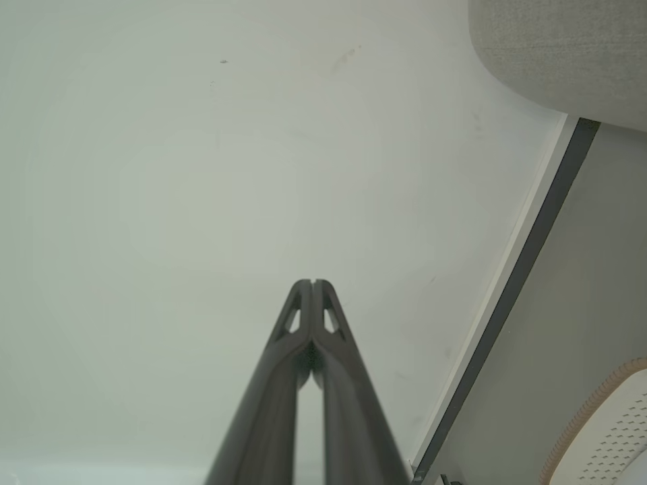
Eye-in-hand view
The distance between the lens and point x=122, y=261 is 0.58 m.
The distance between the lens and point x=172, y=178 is 0.53 m.
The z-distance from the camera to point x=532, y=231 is 0.61 m.
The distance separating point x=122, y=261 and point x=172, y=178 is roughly 0.19 m.
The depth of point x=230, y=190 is 0.54 m.
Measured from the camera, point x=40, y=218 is 0.53 m away.
